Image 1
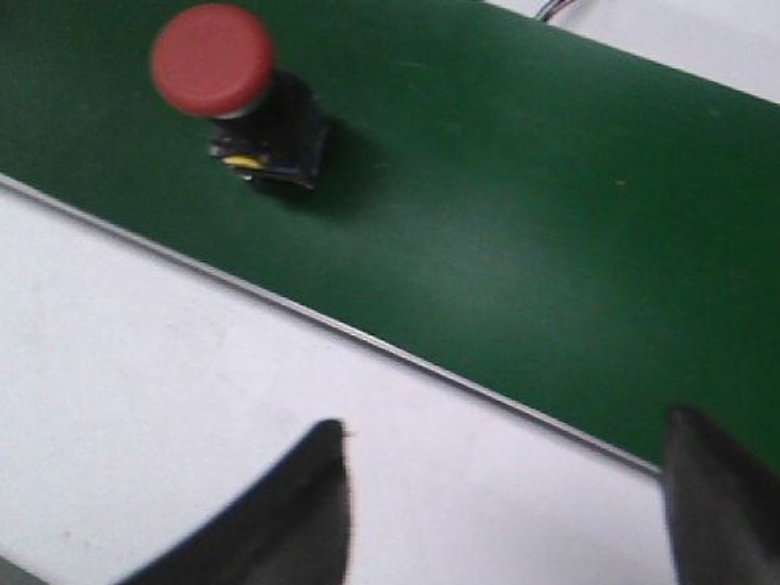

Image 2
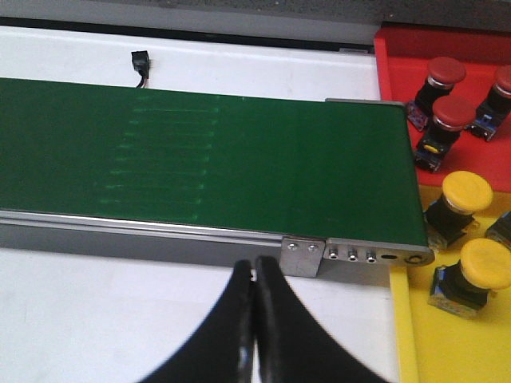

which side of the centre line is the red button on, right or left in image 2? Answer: right
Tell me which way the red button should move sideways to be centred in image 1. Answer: right
